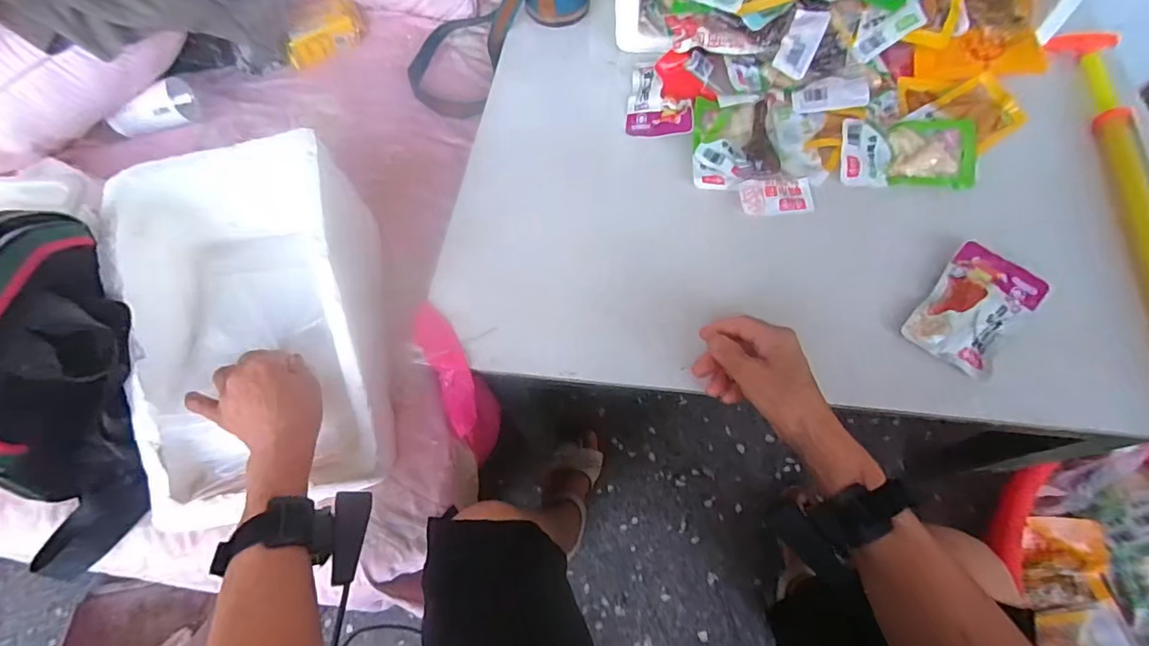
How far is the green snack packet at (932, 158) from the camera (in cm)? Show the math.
Edge pixels: (891, 153), (978, 153)
True span ≈ 9.6 cm
Span in pixels = 978 - 891 = 87 px
Focal length ≈ 500 px
Depth = focal length * true span / span in pixels = 500 * 9.6 / 87 = 55.2 cm
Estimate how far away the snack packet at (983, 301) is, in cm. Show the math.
Edge pixels: (1011, 261), (938, 359)
True span ≈ 11.6 cm
Span in pixels = sqrt((1011 - 938)^2 + (359 - 261)^2) = 122 px
Depth = focal length * true span / span in pixels = 500 * 11.6 / 122 = 47.5 cm
